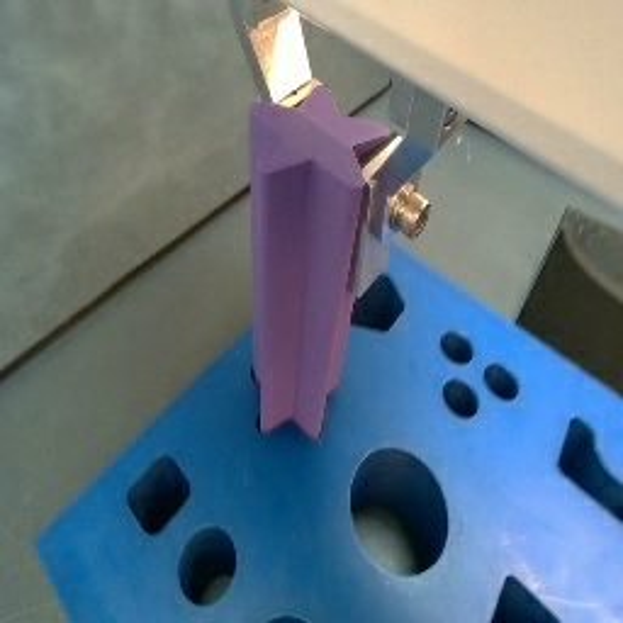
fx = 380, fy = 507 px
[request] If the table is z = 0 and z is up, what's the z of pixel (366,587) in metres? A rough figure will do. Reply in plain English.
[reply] It's 0.05 m up.
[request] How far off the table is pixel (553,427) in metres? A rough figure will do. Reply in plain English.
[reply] It's 0.05 m up.
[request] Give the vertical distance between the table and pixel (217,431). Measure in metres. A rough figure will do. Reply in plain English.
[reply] Its height is 0.05 m.
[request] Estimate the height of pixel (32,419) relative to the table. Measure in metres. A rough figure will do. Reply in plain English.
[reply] It's 0.00 m up.
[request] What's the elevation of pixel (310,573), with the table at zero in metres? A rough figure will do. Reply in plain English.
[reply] It's 0.05 m up.
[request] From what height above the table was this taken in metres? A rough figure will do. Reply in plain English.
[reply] It's 0.21 m up.
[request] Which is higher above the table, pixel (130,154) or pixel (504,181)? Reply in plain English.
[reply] Pixel (130,154) is higher.
